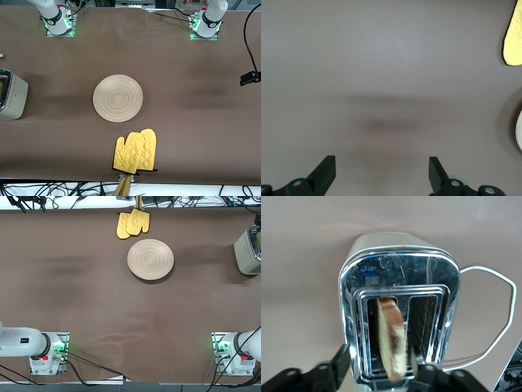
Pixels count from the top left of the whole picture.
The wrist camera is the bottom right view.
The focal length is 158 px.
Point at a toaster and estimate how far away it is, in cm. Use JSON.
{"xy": [400, 278], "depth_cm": 18.0}
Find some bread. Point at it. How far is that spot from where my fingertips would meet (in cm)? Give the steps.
Where the fingertips would meet: at (382, 352), depth: about 16.4 cm
Bread: at (391, 339), depth: about 17.2 cm
Ahead = object depth - fingertip depth = 17.2 - 16.4 = 0.8 cm
Right of the fingertips: about 1.0 cm
Down from the fingertips: about -1.1 cm
Distance = sqrt(ahead^2 + right^2 + down^2) = sqrt(0.8^2 + 1.0^2 + (-1.1)^2) = 1.7 cm
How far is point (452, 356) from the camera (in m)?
0.53
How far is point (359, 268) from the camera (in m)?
0.17
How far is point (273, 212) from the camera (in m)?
0.28
